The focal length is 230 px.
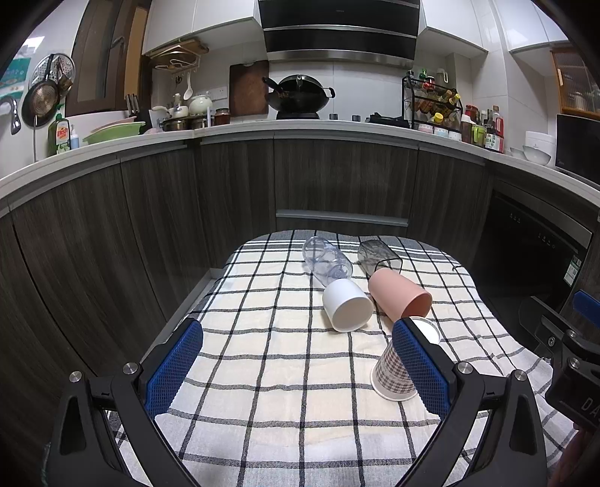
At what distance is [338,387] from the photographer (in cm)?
24.8

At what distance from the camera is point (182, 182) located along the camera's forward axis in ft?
2.833

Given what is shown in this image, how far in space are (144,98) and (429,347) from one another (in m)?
1.829

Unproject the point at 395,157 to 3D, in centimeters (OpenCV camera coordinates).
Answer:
(39.2, -38.6, 80.2)

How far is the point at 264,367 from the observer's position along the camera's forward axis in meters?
0.277

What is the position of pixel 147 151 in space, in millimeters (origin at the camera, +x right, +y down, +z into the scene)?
(-520, -356, 617)

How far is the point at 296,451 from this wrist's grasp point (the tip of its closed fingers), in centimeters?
17.6

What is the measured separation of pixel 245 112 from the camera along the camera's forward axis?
4.133 feet

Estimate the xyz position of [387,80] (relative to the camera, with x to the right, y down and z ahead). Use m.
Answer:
(0.559, -1.073, 1.041)

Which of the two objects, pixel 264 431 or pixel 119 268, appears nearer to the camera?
pixel 264 431

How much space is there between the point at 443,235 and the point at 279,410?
1.026 metres

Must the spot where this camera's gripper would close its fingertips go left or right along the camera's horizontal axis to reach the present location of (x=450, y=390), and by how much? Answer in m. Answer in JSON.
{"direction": "right", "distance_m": 0.052}

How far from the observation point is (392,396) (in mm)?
224

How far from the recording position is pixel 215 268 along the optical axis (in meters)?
1.204

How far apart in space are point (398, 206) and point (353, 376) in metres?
0.819

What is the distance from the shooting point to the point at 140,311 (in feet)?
2.177

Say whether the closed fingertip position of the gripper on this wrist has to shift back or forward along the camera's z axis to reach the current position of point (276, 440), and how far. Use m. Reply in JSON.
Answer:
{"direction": "forward", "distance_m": 0.054}

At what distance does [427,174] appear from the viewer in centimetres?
80.6

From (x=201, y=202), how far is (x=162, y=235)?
30.4 centimetres

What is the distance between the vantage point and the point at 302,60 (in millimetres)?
1058

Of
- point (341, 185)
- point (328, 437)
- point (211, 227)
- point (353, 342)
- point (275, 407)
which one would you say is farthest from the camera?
point (211, 227)

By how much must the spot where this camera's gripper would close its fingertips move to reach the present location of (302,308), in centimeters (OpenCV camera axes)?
(0.9, 5.8, 25.5)

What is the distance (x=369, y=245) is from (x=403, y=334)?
0.404 m

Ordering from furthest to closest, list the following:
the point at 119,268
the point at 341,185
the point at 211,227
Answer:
the point at 211,227 > the point at 341,185 > the point at 119,268

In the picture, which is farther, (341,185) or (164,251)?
(341,185)

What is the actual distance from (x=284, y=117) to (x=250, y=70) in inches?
23.12
